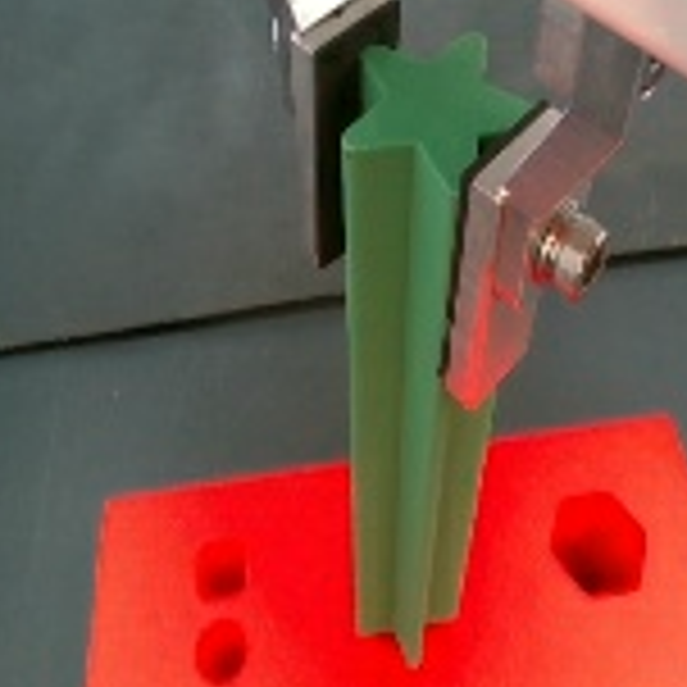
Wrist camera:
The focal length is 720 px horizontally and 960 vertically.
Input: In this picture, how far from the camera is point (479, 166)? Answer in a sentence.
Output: I'd estimate 11.5 centimeters.
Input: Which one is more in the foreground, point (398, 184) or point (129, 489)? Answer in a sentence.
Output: Point (398, 184) is in front.
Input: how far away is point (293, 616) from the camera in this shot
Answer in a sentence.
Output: It's roughly 24.9 centimeters from the lens.
